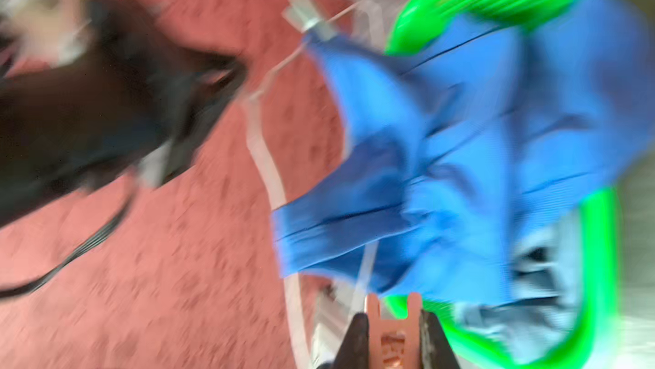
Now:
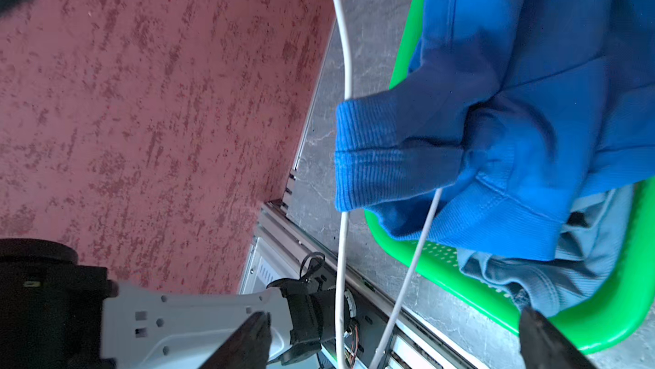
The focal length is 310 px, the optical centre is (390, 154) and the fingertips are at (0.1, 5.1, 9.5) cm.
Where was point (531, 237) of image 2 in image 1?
[484, 279]
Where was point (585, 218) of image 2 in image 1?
[546, 253]
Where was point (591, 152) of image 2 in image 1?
[510, 195]
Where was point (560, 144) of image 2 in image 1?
[481, 195]
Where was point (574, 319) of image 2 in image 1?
[560, 357]
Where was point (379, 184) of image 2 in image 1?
[308, 252]
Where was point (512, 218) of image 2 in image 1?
[465, 265]
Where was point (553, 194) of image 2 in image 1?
[486, 238]
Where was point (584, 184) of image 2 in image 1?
[517, 224]
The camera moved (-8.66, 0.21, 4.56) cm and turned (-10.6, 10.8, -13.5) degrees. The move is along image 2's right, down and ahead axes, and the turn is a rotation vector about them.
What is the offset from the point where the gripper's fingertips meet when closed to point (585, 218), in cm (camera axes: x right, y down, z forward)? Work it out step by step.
Same point in image 1: (546, 253)
Lens distortion: small
Without the rotation = (546, 253) rotated by (10.6, -10.8, 13.5) degrees = (456, 212)
Shift in x = 456 - 585 = -129 px
Pixels from centre = 456 - 390 = 66 px
Depth = (focal length * move right - pixels from centre * move ahead) / shift = (310 * (-8.66) - 66 * 4.56) / (-129) = (-2684.6 - 300.96) / (-129) = -2985.56 / (-129) = 23.1 cm
Right of the camera: about 14.6 cm
Down from the camera: about 4.4 cm
Offset = (right, down, depth) - fingertips = (14.6, 4.4, 23.1) - (0.1, 5.1, 9.5) = (14.5, -0.7, 13.6) cm
Is that point where the fingertips would close? no
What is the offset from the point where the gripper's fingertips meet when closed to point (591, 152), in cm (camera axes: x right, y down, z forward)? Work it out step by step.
Same point in image 1: (510, 195)
Lens distortion: small
Without the rotation = (510, 195) rotated by (10.6, -10.8, 13.5) degrees = (441, 156)
Shift in x = 441 - 591 = -150 px
Pixels from centre = 441 - 390 = 51 px
Depth = (focal length * move right - pixels from centre * move ahead) / shift = (310 * (-8.66) - 51 * 4.56) / (-150) = (-2684.6 - 232.56) / (-150) = -2917.16 / (-150) = 19.4 cm
Right of the camera = (x - centre x) * depth / focal length = (591 - 390) * 19.4 / 310 = 12.6 cm
Down from the camera = (y - centre y) * depth / focal length = (152 - 154) * 19.4 / 310 = -0.1 cm
Offset = (right, down, depth) - fingertips = (12.6, -0.1, 19.4) - (0.1, 5.1, 9.5) = (12.5, -5.2, 9.9) cm
Is that point where the fingertips would close? no
